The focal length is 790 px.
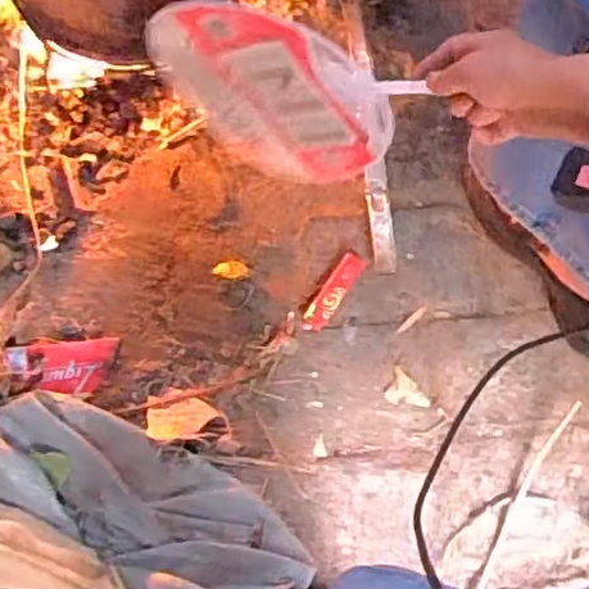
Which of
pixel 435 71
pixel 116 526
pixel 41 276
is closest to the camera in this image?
pixel 435 71

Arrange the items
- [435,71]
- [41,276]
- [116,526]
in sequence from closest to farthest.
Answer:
[435,71] → [116,526] → [41,276]

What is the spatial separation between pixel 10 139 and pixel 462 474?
1.952 ft

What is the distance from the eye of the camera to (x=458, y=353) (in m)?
0.80

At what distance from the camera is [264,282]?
82.4 centimetres

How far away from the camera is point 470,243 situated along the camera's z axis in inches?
32.94

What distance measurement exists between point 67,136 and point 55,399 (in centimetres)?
29.1

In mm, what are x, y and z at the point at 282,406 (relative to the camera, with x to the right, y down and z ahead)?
(-11, 111, 790)

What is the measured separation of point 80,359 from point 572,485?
496 mm

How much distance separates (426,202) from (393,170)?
51 mm

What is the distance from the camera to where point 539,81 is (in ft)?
1.59

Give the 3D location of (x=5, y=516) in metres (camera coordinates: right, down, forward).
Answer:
(-0.258, 0.198, 0.725)

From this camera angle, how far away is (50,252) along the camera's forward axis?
82.5 centimetres

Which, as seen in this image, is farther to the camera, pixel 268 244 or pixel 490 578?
pixel 268 244

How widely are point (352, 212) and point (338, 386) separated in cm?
18.5

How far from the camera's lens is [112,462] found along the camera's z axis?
0.74 meters

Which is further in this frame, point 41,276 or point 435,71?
point 41,276

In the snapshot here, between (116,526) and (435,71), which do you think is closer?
(435,71)

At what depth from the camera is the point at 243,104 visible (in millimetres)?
715

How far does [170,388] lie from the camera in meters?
0.79

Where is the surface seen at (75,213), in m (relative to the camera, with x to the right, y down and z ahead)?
(-0.231, -0.086, 0.844)

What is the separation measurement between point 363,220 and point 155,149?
240mm

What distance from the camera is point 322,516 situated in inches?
29.75
